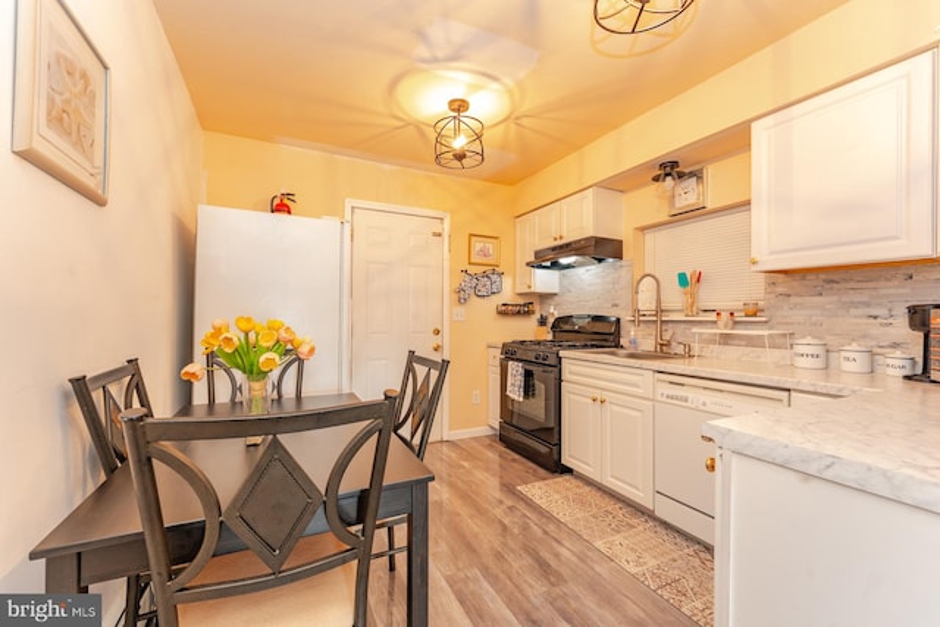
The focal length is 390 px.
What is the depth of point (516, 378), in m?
3.262
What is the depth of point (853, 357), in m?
1.784
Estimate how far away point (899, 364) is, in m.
1.617
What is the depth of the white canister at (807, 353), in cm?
193.3
